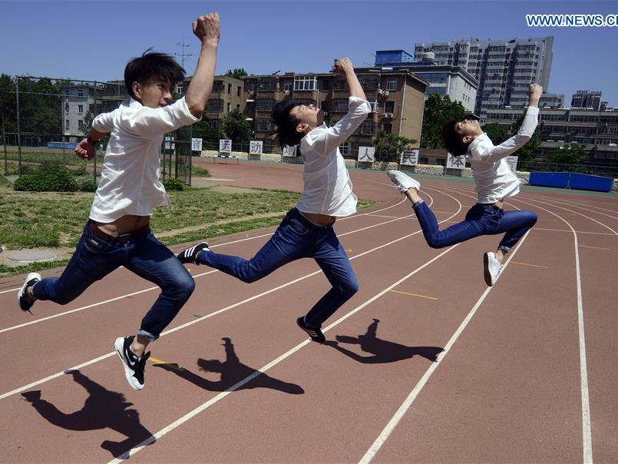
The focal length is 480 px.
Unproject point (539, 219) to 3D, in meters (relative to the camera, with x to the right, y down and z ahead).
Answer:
(7.69, -0.42, 16.13)

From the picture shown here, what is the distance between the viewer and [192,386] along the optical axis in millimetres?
3644

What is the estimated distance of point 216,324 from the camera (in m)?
4.91

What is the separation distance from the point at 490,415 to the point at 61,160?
17.5 meters

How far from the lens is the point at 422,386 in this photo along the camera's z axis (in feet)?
12.9

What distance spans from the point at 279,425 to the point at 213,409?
1.62 ft

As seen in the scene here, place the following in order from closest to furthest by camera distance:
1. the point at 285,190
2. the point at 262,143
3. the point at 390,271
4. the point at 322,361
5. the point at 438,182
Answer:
the point at 322,361
the point at 390,271
the point at 285,190
the point at 438,182
the point at 262,143

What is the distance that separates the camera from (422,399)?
3.70 m

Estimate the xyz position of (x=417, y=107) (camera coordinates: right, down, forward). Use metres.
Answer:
(13.47, -15.44, 59.92)

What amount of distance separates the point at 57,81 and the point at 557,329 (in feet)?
50.4

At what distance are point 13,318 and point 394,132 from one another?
179 feet

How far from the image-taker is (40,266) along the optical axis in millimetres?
6653

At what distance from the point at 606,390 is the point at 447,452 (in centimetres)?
190

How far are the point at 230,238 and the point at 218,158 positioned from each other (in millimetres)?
41331

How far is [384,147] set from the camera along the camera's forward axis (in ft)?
161

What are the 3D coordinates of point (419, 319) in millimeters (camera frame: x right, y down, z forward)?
(1273, 1004, 5546)

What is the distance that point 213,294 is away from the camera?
19.2 feet

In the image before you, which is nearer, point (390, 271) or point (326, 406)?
point (326, 406)

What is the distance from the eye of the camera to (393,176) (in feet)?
14.6

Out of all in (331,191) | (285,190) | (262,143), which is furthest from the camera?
(262,143)

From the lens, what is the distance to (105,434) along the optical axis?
2997mm

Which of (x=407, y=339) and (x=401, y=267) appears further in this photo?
(x=401, y=267)

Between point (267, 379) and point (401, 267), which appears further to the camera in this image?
point (401, 267)
